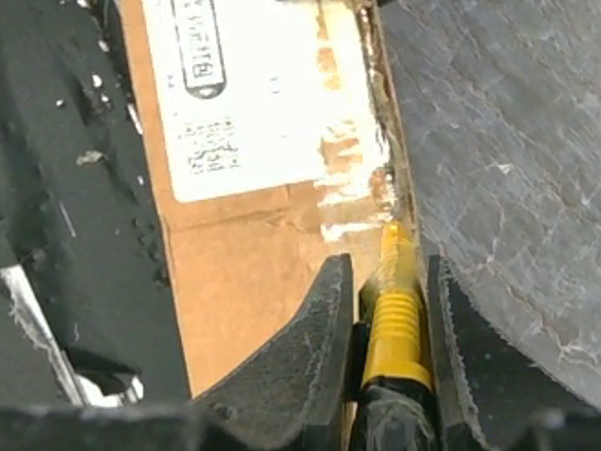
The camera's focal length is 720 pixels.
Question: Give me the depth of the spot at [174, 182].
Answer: 221 mm

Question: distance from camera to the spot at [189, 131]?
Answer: 221 mm

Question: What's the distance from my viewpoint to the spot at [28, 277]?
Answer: 284 mm

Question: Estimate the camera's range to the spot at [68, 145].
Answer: 287 mm

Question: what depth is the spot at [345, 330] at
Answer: 105 mm

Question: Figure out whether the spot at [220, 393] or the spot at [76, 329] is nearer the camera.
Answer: The spot at [220, 393]

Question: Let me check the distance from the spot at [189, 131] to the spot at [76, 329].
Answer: 105 mm

